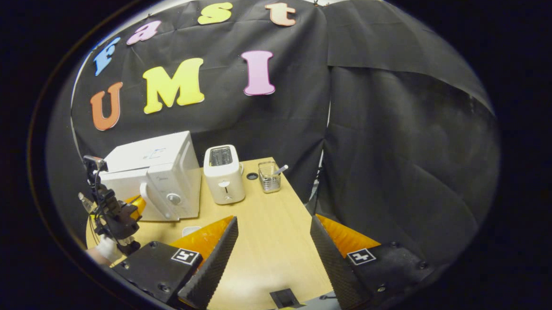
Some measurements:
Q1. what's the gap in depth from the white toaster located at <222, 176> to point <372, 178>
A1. 188 mm

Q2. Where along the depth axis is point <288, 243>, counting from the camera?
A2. 390 mm

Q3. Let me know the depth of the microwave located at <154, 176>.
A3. 310 mm

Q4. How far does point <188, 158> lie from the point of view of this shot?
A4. 502 mm

